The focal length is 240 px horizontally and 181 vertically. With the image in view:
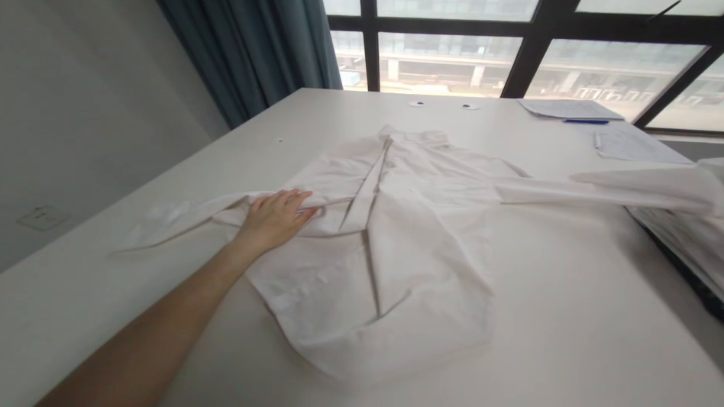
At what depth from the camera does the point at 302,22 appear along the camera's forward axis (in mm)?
924

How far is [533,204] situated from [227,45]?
1.468m

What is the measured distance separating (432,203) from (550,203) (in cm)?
22.2

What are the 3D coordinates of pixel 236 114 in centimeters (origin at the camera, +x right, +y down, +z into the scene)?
(-66.3, -64.9, 134.7)

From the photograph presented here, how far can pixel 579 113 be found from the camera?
67.3cm

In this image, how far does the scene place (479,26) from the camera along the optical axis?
0.892 metres

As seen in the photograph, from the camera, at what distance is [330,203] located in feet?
1.413

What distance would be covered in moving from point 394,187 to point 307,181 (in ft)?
0.607

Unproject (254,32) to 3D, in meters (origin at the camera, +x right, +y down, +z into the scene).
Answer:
(-0.465, -0.990, 1.010)

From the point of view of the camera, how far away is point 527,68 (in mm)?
978

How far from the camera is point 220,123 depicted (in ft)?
4.469

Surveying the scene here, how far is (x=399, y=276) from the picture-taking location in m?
0.326

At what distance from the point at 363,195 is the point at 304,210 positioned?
0.345ft

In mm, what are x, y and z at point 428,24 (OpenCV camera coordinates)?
(307, -1121, 956)

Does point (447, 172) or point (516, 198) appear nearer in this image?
point (516, 198)

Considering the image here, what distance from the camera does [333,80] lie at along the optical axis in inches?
45.71

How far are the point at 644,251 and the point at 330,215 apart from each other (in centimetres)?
49.8

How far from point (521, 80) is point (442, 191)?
4.038ft

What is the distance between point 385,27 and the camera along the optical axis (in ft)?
3.227
